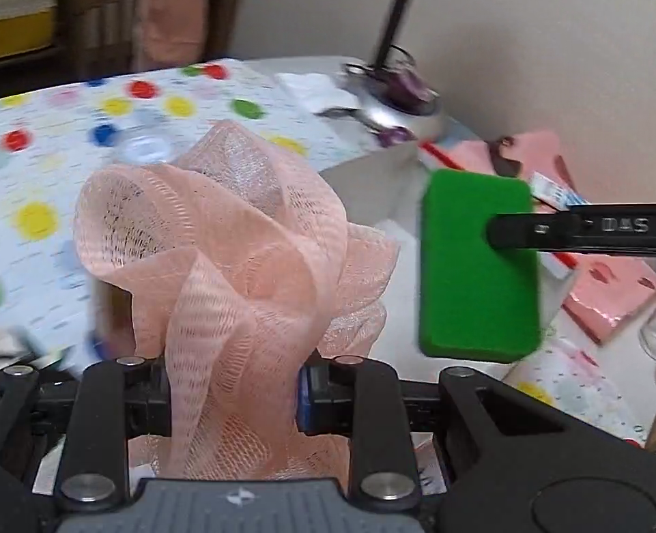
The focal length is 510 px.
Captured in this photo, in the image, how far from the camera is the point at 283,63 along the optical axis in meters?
0.786

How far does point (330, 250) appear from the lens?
0.454ft

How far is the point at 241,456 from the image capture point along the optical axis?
0.425 feet

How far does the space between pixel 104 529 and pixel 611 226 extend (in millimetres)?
214

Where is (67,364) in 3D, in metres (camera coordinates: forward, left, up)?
(0.342, 0.191, -0.078)

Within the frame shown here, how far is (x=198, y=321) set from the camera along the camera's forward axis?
121 mm

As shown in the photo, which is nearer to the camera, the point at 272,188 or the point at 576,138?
the point at 272,188

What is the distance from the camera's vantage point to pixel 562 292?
42.4 centimetres

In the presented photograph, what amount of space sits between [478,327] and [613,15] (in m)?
0.636

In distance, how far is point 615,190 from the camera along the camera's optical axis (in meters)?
0.719

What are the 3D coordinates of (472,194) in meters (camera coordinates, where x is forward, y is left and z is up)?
(0.276, -0.082, 0.038)

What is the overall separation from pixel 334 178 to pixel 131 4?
0.883 metres

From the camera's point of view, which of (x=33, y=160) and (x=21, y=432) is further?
(x=33, y=160)

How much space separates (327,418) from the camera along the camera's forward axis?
10.2cm

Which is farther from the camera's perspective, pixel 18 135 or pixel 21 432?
pixel 18 135

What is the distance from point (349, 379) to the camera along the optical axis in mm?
106

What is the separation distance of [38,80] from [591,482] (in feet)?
7.222
